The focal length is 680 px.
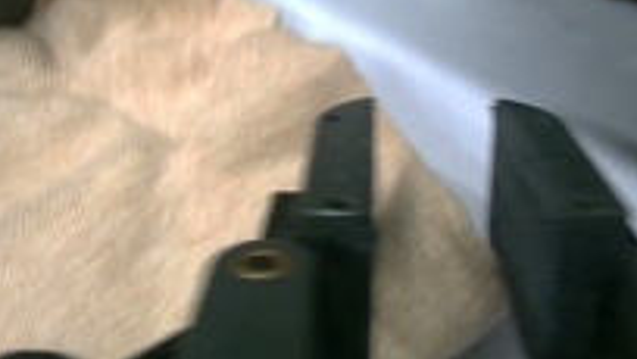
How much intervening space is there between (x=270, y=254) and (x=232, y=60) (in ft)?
0.205

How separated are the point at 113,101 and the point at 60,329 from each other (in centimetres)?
4.9

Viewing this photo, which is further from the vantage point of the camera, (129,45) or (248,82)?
(129,45)

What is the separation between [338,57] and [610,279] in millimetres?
55

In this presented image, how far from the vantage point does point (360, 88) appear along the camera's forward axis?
0.110m

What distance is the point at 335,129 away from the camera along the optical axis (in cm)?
8.7

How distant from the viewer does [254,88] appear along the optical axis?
0.107 m

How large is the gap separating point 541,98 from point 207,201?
0.223 feet

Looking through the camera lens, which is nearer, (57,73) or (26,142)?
(26,142)

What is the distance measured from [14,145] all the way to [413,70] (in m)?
0.077

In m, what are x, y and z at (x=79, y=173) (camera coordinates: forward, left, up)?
(0.115, 0.039, 0.001)

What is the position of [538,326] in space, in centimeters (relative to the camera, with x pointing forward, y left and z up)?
(7.7, -2.5, -1.7)

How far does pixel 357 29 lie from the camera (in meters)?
0.149

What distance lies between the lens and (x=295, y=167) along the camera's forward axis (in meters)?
0.103

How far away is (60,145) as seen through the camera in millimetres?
123

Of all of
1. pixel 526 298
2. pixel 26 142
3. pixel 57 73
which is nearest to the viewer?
pixel 526 298

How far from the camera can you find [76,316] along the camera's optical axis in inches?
3.96

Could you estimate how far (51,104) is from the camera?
13.2 cm

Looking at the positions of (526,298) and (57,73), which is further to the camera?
(57,73)

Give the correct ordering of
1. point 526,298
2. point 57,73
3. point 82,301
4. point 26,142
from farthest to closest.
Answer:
point 57,73 > point 26,142 > point 82,301 > point 526,298

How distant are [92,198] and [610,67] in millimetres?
97

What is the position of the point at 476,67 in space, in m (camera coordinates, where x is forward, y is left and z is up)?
(0.136, -0.033, 0.023)

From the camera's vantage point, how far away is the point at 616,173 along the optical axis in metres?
0.118
